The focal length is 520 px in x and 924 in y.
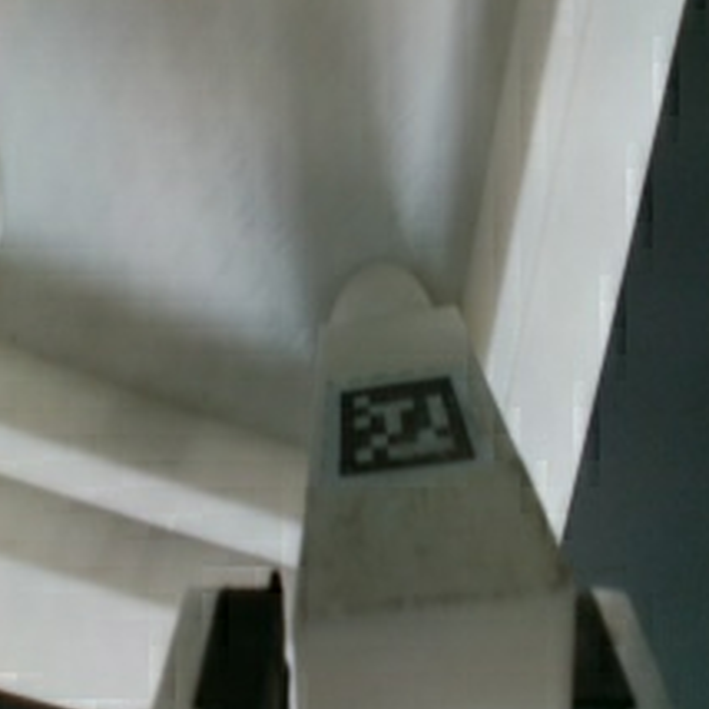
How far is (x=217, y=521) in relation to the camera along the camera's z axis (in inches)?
4.88

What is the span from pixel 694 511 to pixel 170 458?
157 mm

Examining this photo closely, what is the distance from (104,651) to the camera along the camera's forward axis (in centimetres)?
13.5

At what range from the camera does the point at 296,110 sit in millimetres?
134

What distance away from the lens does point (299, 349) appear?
14.4 centimetres

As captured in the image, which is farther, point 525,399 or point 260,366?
point 260,366

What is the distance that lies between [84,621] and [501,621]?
0.114 meters

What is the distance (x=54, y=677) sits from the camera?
138 mm

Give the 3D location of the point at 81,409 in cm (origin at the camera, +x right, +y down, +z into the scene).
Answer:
(-6.8, 0.8, 13.2)

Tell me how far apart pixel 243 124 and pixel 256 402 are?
0.139 feet

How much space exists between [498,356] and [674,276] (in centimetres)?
6.7

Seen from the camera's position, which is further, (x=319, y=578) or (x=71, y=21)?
(x=71, y=21)

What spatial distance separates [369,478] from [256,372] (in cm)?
7.7

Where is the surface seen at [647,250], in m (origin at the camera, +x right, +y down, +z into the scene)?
(0.084, -0.017, 0.148)

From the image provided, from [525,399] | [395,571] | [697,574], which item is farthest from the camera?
[697,574]

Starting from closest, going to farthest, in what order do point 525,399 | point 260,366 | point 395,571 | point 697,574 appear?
point 395,571 < point 525,399 < point 260,366 < point 697,574

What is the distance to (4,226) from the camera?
134 mm

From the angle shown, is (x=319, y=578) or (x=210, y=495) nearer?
(x=319, y=578)

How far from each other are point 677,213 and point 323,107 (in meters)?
0.101

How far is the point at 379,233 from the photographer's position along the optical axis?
140 millimetres

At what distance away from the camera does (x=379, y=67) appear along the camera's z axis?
0.436 ft

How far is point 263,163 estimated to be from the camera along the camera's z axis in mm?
136

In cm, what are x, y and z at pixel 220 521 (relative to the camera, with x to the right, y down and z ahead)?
(-3.2, 2.2, 12.4)
